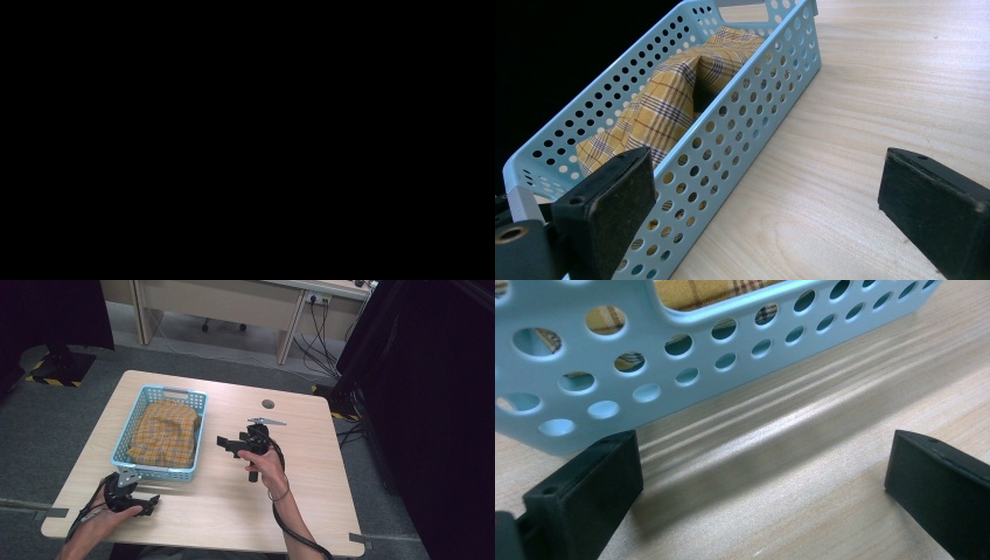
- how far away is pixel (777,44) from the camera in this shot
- Estimated at 21 cm.
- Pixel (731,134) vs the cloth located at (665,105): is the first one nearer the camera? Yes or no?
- no
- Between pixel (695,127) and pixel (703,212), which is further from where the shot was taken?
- Pixel (703,212) is the more distant one.
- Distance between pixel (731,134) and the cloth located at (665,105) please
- Estimated: 5 cm.
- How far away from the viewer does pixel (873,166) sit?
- Close to 19 cm.
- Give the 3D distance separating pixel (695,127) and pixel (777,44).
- Estimated: 11 cm.
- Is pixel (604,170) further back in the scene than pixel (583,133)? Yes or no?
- no
